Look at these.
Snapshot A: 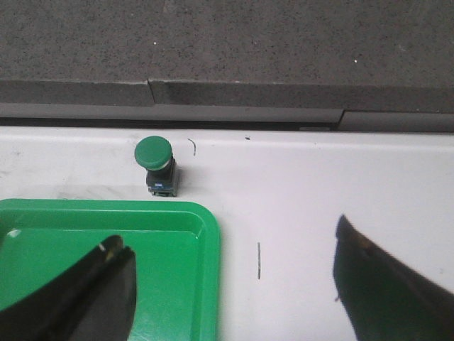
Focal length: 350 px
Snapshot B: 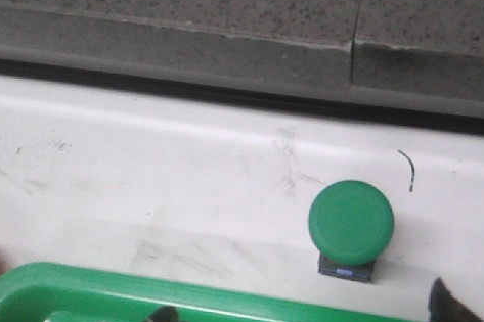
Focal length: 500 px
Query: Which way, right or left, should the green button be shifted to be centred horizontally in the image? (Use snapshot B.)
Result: left
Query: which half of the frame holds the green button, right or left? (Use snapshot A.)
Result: left
